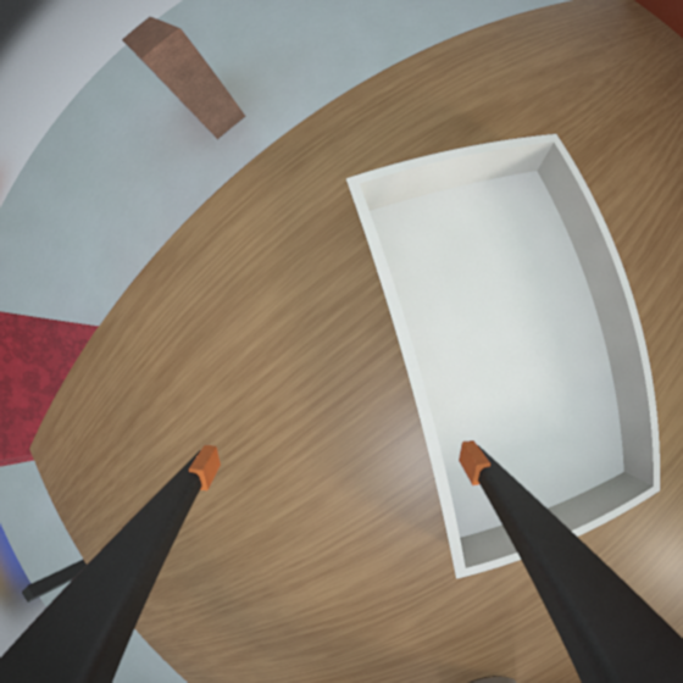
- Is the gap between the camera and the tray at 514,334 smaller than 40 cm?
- yes
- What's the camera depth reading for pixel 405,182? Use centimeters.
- Roughly 17.2 cm.
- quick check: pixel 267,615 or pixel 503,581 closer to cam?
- pixel 503,581
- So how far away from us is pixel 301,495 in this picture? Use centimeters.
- Roughly 19.7 cm from the viewpoint.
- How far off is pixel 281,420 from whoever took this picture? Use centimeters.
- I'd estimate 20.3 cm.
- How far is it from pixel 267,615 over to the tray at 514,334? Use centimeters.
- About 28.6 cm.
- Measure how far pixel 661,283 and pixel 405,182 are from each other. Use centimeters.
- Roughly 21.0 cm.
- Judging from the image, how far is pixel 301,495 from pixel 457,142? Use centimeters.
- Somewhere around 27.1 cm.
